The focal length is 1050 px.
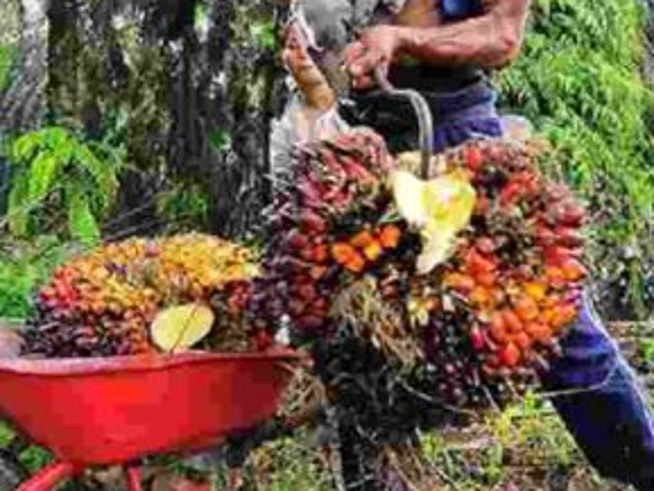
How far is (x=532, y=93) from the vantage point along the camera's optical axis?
6588 mm

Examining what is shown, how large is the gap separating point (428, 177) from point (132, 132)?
842cm

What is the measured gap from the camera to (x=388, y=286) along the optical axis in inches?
69.2

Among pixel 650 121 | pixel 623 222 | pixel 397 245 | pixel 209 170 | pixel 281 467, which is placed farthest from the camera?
pixel 650 121

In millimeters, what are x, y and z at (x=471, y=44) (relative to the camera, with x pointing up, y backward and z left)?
(433, -2278, -309)

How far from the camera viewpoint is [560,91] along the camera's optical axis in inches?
262

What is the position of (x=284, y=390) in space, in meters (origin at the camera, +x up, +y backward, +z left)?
(-0.30, -2.21, 0.09)

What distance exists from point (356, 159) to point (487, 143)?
243mm

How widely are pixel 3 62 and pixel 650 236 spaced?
16.1 metres

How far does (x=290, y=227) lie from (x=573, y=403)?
95 centimetres

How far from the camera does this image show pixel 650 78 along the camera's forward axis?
11982mm

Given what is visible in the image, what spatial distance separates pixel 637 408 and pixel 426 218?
0.95m

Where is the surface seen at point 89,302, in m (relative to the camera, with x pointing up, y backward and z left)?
(-0.12, -2.24, 0.51)

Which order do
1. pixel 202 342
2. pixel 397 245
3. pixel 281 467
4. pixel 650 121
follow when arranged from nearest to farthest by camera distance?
pixel 397 245 → pixel 202 342 → pixel 281 467 → pixel 650 121

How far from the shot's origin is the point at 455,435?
380cm

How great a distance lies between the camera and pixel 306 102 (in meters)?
2.19

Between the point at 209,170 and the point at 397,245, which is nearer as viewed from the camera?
the point at 397,245

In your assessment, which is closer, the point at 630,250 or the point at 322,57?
the point at 322,57

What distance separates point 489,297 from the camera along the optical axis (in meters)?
1.77

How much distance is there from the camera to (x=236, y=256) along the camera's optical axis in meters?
2.58

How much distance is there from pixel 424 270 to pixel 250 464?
1.44 m

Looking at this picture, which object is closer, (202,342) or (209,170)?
(202,342)

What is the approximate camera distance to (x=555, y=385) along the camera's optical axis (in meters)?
2.40
